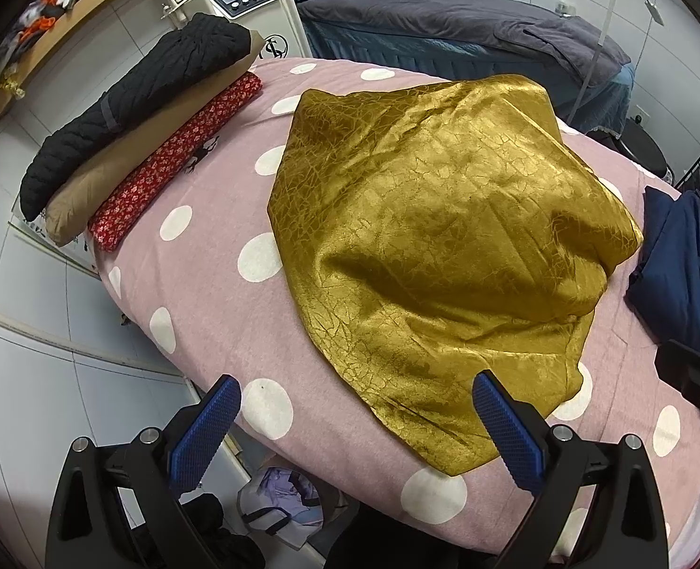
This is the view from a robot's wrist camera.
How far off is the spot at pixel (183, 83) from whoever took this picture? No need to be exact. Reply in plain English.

Seen from the camera, the spot at pixel (183, 83) lies at a depth of 33 cm.

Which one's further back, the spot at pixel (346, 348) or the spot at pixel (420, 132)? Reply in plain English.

Of the spot at pixel (346, 348) and the spot at pixel (420, 132), the one sitting further away is the spot at pixel (346, 348).

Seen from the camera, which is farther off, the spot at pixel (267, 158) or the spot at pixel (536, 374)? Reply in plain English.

Of the spot at pixel (267, 158) and the spot at pixel (536, 374), the more distant from the viewpoint is the spot at pixel (267, 158).

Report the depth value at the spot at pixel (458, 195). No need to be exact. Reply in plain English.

As far as I can tell, the spot at pixel (458, 195) is 21 cm from the camera.

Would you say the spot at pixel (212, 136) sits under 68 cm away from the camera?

yes

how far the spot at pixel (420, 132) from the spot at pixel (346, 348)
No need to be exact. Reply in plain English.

The distance of the spot at pixel (420, 132) from the spot at pixel (346, 348) is about 21 cm.

